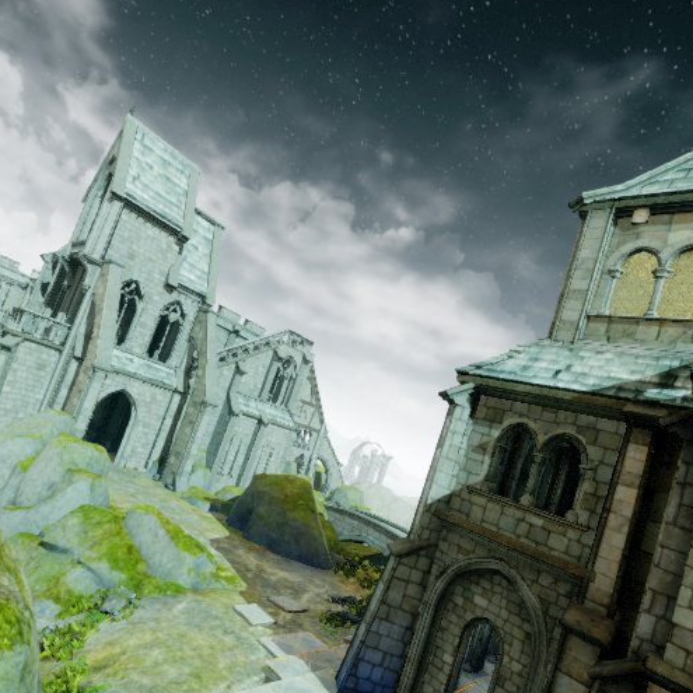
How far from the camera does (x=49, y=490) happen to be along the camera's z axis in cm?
1616

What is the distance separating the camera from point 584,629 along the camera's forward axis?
8.24 metres

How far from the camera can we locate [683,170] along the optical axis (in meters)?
13.4

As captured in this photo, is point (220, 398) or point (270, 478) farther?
point (220, 398)

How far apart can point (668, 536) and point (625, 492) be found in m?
1.81

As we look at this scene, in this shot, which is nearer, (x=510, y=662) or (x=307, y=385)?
(x=510, y=662)

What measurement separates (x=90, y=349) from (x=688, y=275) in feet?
87.2

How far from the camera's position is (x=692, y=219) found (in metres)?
11.6

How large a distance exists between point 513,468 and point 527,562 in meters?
4.39

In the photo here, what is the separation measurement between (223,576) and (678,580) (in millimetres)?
14118

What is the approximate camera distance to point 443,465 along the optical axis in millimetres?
11349

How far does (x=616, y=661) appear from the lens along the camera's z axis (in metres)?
7.32

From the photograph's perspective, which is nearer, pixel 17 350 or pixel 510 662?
pixel 510 662

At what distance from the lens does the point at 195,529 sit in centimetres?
1985

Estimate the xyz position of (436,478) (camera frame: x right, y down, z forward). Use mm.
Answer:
(2207, 3362, 11259)

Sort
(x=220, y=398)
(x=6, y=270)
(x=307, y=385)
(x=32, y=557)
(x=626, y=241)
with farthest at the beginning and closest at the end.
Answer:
1. (x=6, y=270)
2. (x=307, y=385)
3. (x=220, y=398)
4. (x=32, y=557)
5. (x=626, y=241)

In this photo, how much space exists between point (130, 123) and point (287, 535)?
1045 inches

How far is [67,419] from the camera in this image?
20.6 m

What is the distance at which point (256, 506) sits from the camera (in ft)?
74.5

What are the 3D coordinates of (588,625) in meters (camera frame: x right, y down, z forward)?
(4.45, 5.20, 8.32)

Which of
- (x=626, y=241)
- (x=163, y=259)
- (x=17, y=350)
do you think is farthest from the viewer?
(x=163, y=259)

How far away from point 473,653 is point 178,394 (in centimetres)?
2280

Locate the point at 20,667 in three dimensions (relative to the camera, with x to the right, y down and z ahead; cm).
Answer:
(-121, 119, 146)
